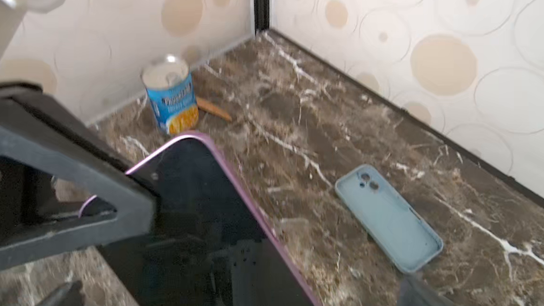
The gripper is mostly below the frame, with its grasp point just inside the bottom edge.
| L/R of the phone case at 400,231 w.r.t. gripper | Right. |
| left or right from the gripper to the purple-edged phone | Left. |
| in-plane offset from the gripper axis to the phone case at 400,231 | 0.230 meters right, then 0.253 meters down. |
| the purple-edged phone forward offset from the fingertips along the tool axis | 0.035 meters. |
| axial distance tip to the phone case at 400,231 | 0.270 meters. |
